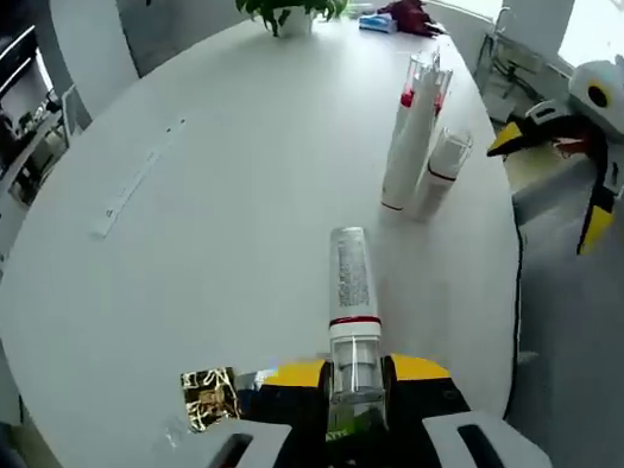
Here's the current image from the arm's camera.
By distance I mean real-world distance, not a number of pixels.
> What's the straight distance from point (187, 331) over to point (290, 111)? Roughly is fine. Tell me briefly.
371 millimetres or so.
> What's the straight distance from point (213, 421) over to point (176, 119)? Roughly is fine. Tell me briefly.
528 millimetres or so.
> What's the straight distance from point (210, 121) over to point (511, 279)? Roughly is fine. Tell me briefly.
533 millimetres or so.
